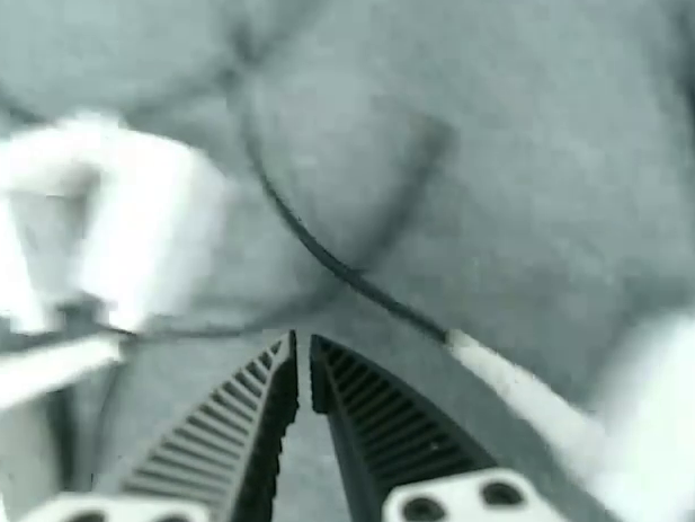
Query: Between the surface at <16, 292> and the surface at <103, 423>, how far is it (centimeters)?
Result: 4.9 centimeters.
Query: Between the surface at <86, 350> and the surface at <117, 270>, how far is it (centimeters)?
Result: 2.7 centimeters.
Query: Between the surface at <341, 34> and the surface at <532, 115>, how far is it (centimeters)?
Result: 6.9 centimeters.
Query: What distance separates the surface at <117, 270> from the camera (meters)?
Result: 0.148 meters.
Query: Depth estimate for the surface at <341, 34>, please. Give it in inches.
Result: 6.8 inches.
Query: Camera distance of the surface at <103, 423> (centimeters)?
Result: 16.5 centimeters.
